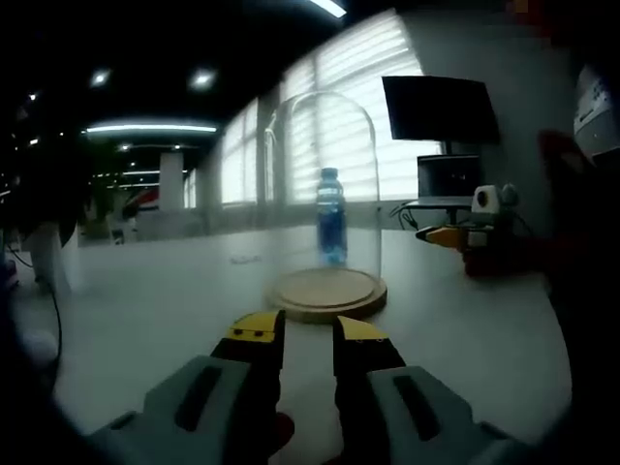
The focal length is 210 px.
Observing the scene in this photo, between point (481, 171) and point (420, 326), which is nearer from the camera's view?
point (420, 326)

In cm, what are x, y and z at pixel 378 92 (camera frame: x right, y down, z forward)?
(50.0, -105.6, 131.6)

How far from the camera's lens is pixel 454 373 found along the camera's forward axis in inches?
3.84

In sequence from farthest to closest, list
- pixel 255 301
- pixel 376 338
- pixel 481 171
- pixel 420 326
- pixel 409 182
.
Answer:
1. pixel 409 182
2. pixel 481 171
3. pixel 255 301
4. pixel 420 326
5. pixel 376 338

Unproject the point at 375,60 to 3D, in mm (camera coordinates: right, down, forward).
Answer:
(516, -1417, 1271)

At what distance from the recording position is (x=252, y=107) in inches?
109.13

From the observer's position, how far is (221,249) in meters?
0.709

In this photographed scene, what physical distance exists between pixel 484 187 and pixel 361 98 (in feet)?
5.085

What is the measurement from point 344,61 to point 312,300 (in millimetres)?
2118

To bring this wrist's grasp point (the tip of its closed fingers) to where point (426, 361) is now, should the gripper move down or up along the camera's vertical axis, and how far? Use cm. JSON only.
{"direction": "down", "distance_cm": 6.1}

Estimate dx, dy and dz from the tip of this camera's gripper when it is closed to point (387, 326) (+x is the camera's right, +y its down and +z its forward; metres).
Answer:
(0.080, 0.057, 0.065)

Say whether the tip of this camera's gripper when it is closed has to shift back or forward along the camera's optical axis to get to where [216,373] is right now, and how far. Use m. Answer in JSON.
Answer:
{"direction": "back", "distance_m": 0.074}

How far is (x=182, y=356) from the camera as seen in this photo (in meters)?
0.133

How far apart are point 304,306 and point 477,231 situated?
0.236m

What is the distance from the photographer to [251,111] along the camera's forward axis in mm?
2794

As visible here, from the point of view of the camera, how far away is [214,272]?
1.358ft

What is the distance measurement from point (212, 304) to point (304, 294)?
137 mm

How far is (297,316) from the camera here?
8.62 inches

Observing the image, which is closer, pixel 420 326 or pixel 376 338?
pixel 376 338

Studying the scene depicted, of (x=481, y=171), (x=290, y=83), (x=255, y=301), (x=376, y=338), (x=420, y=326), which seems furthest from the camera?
(x=290, y=83)

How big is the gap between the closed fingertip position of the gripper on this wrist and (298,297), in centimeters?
13.8

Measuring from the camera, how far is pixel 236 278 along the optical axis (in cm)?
38.0

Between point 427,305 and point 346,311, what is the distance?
109 millimetres

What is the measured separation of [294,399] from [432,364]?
0.110 metres

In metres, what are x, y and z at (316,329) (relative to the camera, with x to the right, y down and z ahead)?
(0.001, 0.110, 0.199)

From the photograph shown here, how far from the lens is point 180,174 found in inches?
156.18

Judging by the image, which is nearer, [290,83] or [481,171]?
[481,171]
